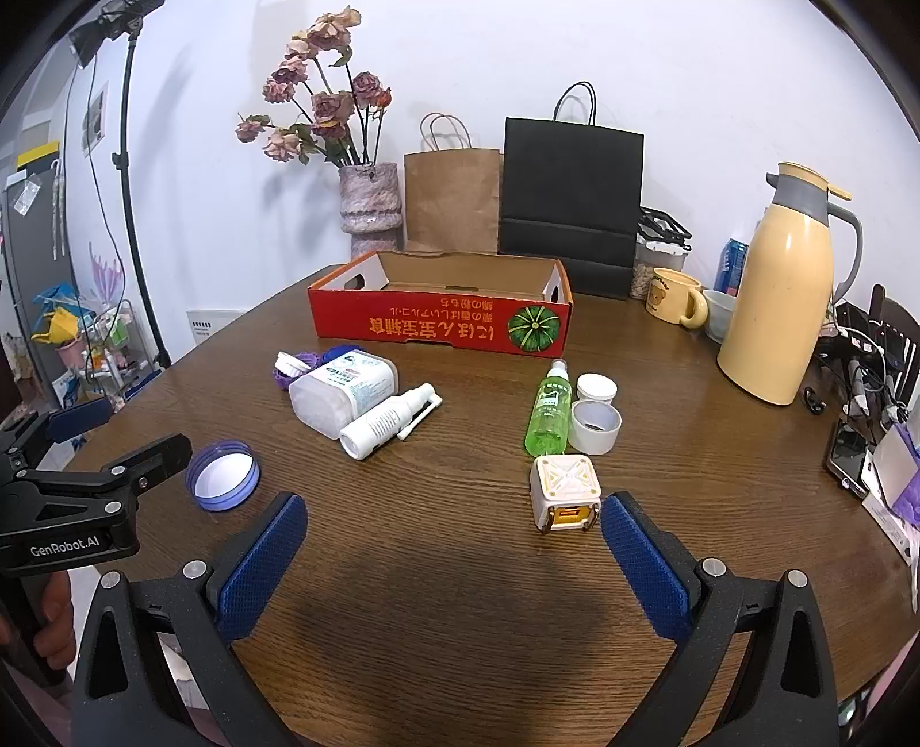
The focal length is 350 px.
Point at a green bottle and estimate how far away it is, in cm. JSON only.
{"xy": [547, 431], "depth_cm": 25.5}
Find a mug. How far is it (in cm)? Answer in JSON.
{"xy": [675, 299], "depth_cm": 49.1}
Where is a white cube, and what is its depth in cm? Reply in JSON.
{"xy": [563, 481], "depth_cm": 21.0}
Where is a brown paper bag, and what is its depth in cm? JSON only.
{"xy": [452, 188], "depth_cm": 61.1}
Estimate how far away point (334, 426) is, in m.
0.275
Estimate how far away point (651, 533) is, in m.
0.079
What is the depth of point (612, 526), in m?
0.099
